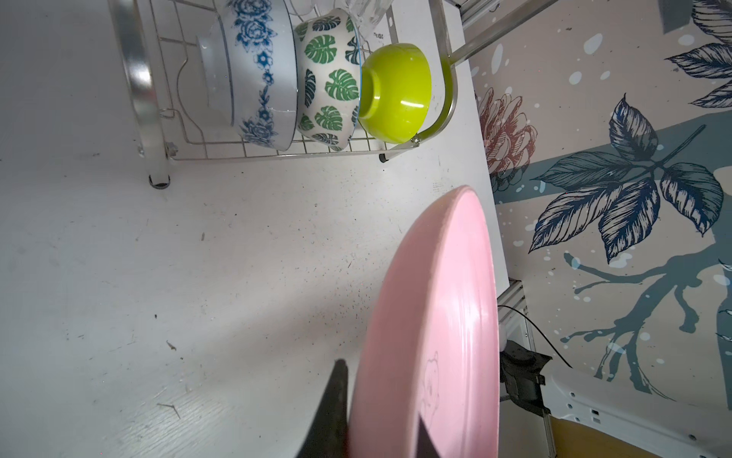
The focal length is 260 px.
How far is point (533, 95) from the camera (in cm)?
64.6
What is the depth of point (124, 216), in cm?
23.1
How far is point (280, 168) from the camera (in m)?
0.326
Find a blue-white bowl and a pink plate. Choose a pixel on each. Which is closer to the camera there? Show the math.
Blue-white bowl: pixel (248, 46), depth ≈ 17.4 cm
Pink plate: pixel (428, 318), depth ≈ 6.7 cm
Depths: 6.7 < 17.4
Answer: pink plate
